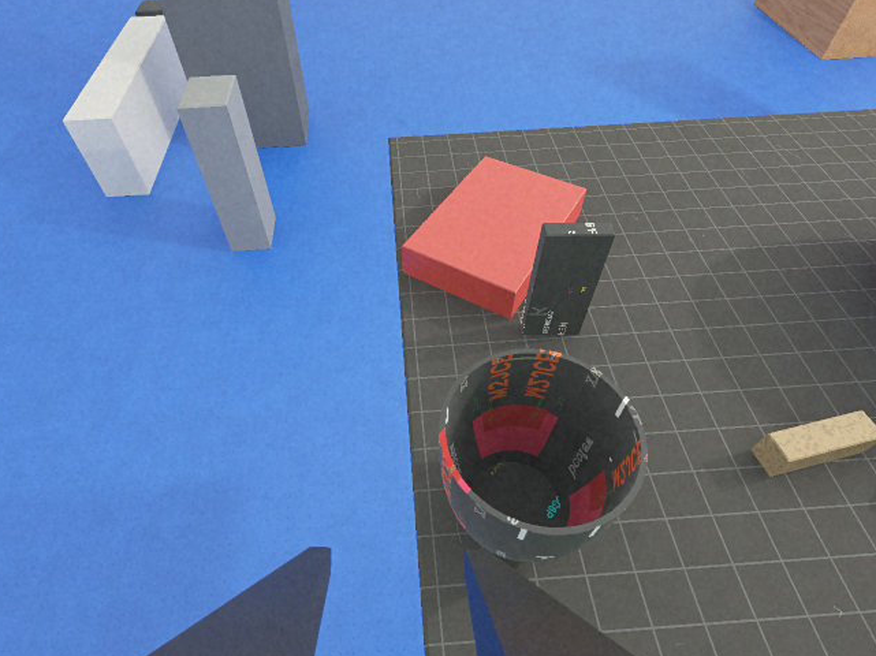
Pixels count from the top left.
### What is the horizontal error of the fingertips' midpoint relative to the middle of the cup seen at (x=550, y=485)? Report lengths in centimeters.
8.3cm.

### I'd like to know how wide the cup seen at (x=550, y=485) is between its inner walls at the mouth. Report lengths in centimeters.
7.9cm.

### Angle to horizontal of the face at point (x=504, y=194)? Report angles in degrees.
0°.

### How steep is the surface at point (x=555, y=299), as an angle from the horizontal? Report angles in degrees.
90°.

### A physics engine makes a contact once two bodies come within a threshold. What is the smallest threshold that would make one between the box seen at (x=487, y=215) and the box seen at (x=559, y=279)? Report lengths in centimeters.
0.7cm.

